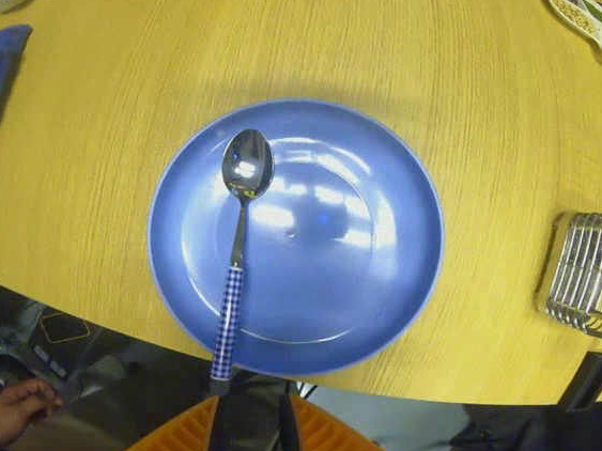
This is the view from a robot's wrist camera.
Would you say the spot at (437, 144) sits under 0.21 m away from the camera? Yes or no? No
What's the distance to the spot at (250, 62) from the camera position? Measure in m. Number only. 0.263
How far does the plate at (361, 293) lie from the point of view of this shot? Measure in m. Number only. 0.252
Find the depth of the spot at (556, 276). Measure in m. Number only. 0.232
